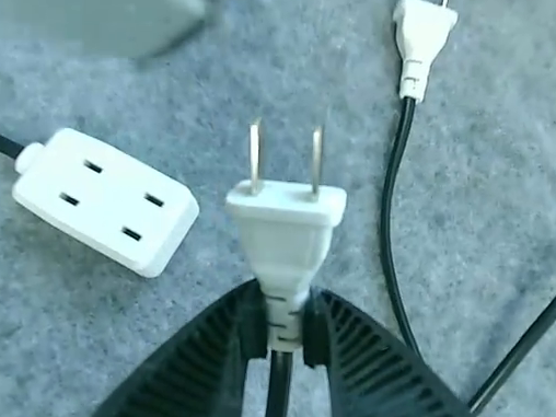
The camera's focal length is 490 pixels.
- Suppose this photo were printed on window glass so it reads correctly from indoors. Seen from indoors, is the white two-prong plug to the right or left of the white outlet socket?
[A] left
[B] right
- B
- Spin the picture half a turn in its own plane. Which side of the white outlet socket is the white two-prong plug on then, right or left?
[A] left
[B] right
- A
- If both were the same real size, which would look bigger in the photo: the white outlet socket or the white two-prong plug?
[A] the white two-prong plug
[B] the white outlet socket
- A
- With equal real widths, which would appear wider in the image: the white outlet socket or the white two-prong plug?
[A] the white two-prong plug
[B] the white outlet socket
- A
